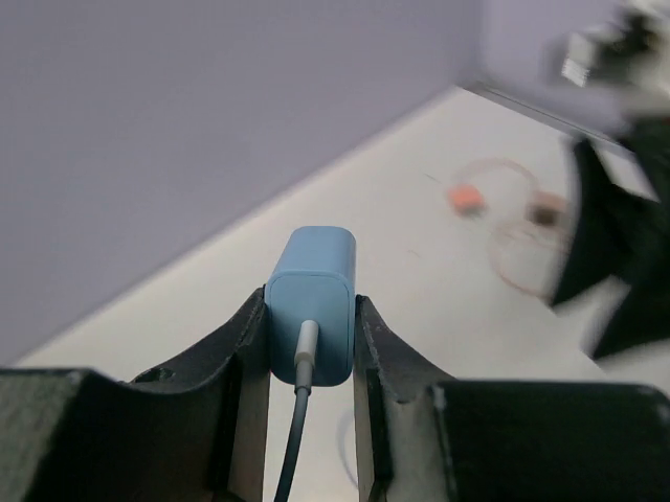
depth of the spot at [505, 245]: 0.606 metres
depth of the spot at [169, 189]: 0.640 metres
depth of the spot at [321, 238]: 0.147 metres
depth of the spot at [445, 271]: 0.597 metres
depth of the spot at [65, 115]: 0.494 metres
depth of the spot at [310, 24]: 0.615 metres
